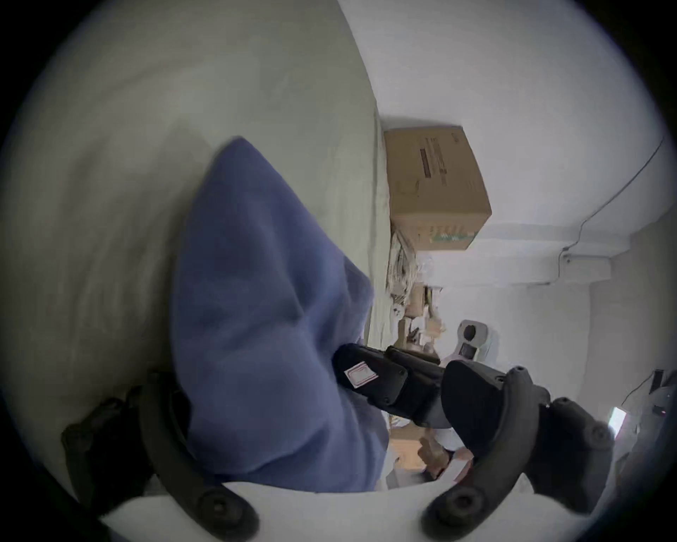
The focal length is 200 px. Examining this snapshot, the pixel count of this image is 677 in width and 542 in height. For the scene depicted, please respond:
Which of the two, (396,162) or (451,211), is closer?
(451,211)

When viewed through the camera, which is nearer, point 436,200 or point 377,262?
point 377,262

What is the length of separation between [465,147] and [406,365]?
118.7 centimetres

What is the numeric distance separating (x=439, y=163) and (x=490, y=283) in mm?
3055

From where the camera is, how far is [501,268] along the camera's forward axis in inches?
102.05

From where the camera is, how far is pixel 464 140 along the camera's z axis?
2.667ft

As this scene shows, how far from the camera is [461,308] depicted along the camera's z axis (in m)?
2.962

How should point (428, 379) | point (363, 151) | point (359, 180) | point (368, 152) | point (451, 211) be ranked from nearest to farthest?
point (428, 379) → point (359, 180) → point (363, 151) → point (368, 152) → point (451, 211)

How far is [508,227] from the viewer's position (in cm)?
170.6

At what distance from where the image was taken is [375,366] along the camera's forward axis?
0.442 ft

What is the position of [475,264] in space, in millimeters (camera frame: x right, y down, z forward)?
(2105, -121, 2636)

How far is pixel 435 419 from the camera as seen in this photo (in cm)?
10.7

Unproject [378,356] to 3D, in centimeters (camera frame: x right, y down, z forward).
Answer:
(3.0, 6.3, 14.0)

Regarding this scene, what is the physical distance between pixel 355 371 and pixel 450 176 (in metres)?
1.002

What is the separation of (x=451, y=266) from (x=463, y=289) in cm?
66.6

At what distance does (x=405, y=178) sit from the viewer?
2.856ft

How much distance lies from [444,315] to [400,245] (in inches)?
109.52

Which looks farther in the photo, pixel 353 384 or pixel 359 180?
pixel 359 180

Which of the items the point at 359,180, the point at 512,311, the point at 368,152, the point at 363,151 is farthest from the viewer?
the point at 512,311

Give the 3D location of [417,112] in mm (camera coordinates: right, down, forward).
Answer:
(429, -871, 816)

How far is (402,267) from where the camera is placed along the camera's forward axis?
0.825 m

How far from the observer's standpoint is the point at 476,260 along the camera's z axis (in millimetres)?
2589

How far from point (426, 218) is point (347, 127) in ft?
2.306
